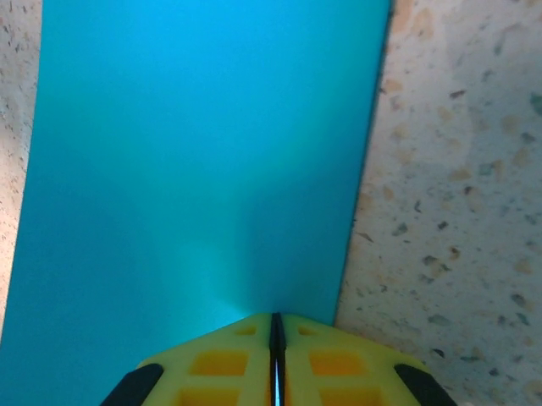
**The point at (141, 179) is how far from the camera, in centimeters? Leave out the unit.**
10.1

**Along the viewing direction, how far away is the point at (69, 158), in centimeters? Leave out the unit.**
11.5

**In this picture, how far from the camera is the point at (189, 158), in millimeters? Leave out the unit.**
89

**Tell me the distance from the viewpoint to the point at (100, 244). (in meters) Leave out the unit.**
0.119

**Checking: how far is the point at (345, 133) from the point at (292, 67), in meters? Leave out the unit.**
0.017

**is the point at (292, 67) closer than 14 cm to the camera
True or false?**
True.

